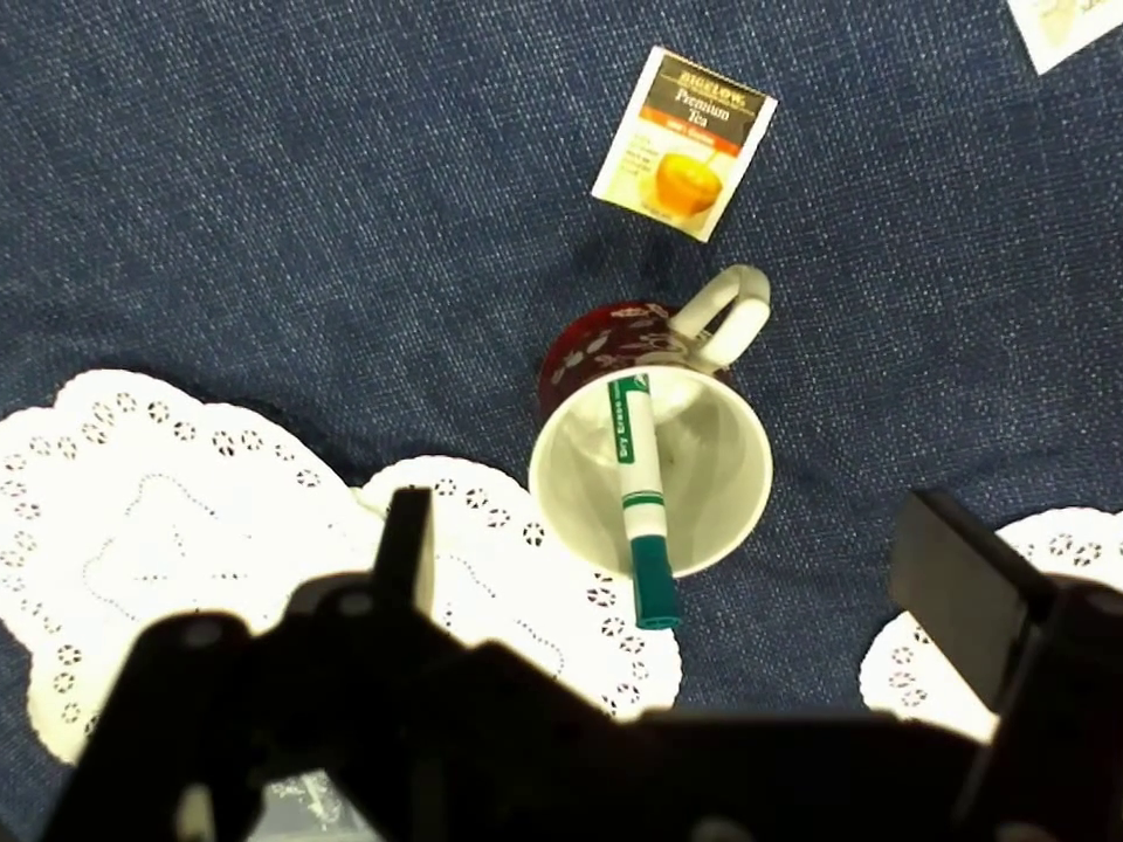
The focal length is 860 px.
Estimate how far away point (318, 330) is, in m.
0.41
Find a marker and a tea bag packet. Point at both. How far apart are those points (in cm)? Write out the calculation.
Marker: at (641, 485), depth ≈ 35.8 cm
Tea bag packet: at (687, 146), depth ≈ 36.4 cm
Difference across the image ≈ 14.5 cm
Depth difference = 36.4 - 35.8 = 0.6 cm
Straight-line distance = √(difference across the image² + depth difference²) = √(14.5² + 0.6²) = 14.5 cm
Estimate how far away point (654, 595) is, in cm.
33.6
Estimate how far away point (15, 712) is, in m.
0.51
